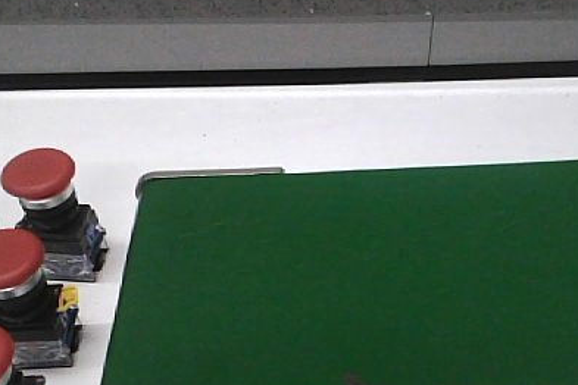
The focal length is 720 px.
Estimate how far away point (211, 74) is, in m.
0.572
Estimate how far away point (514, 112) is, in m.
0.542
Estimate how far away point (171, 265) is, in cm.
34.9
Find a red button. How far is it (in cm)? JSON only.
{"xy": [36, 175], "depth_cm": 38.4}
